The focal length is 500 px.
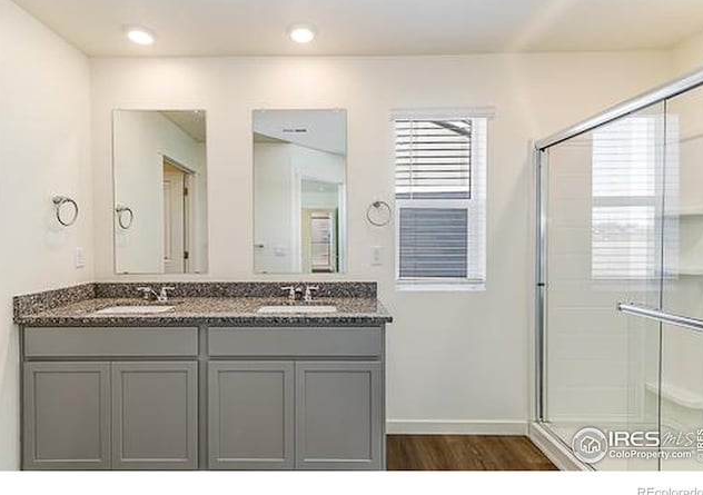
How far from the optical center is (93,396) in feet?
8.13

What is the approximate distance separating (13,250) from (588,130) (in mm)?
2965

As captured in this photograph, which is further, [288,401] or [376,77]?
[376,77]

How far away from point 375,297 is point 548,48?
187 cm

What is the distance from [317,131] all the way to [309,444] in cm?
184

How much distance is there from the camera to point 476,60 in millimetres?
3163

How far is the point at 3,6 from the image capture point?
2333 mm

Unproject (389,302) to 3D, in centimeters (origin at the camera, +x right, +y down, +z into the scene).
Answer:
(25, 35, 320)

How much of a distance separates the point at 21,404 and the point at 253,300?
126 cm

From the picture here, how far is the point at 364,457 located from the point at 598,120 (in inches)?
80.2

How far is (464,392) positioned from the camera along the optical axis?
3210mm

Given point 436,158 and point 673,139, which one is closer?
point 673,139

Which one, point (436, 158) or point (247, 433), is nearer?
point (247, 433)

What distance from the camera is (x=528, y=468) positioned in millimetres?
2747

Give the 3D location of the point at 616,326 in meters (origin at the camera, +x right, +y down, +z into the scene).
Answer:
(1.46, 0.43, 2.75)

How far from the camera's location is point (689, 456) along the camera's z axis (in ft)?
7.97

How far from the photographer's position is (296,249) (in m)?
3.18

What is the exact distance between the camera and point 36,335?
8.11 feet

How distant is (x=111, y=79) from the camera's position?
3.15 metres

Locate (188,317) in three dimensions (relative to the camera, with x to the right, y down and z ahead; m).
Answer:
(-0.80, 0.35, 2.47)

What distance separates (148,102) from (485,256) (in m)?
2.36
